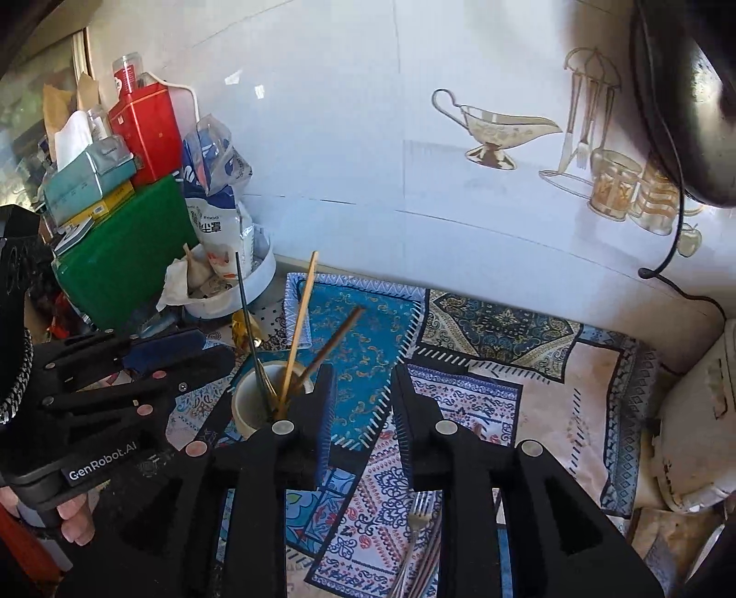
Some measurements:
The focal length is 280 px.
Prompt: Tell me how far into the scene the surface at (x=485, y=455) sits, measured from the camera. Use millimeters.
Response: The surface at (x=485, y=455) sits 64 millimeters from the camera.

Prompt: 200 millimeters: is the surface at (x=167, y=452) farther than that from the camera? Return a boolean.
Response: false

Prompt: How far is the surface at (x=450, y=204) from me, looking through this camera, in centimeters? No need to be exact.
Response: In camera coordinates, the surface at (x=450, y=204) has a depth of 31 centimeters.

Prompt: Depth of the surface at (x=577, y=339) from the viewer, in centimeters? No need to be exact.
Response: The surface at (x=577, y=339) is at a depth of 32 centimeters.

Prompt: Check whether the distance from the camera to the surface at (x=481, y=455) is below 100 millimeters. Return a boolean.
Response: true

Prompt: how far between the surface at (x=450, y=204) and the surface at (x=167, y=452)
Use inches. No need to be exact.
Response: distance from the surface at (x=450, y=204) to the surface at (x=167, y=452) is roughly 13 inches

